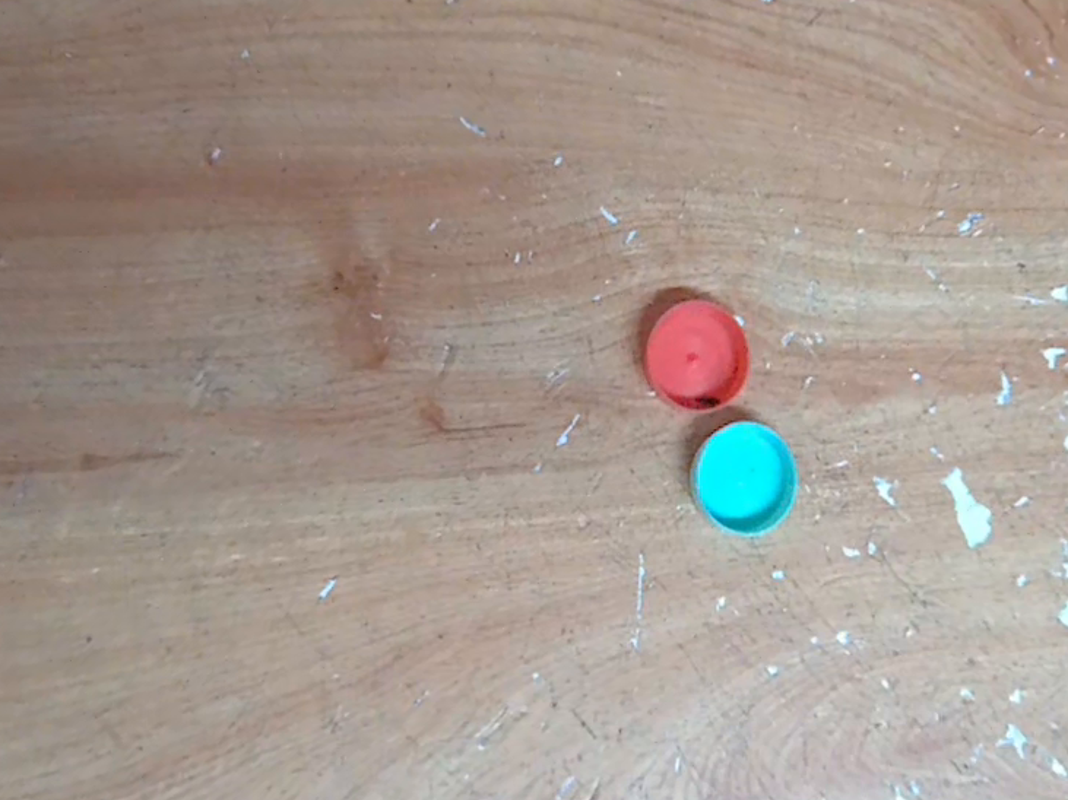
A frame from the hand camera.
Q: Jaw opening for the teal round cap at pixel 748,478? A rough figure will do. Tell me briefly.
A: I'd put it at 0.03 m.
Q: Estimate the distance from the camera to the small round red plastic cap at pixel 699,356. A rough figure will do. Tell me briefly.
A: Close to 0.25 m.
